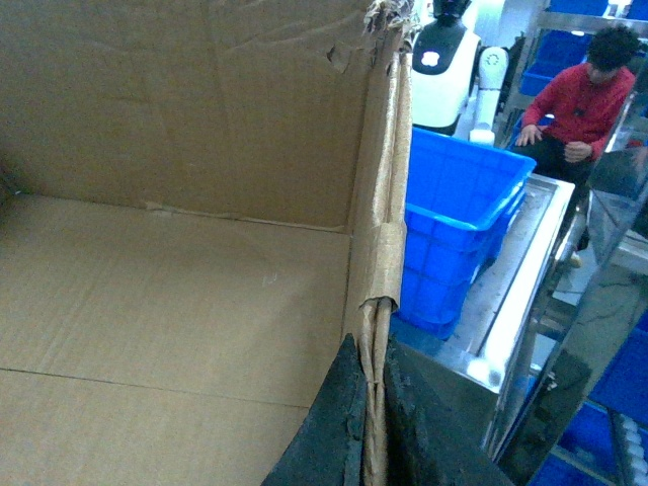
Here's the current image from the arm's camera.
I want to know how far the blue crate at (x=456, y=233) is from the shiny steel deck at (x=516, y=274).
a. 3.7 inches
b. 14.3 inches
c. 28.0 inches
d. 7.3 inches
b
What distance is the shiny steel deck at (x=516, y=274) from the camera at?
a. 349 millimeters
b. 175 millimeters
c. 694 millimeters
c
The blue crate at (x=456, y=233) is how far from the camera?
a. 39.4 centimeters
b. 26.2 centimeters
a
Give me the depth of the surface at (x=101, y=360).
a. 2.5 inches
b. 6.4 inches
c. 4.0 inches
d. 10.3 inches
d
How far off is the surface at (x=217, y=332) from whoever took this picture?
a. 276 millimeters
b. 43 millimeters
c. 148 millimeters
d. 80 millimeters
a
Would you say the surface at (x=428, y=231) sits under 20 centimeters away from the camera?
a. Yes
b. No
b
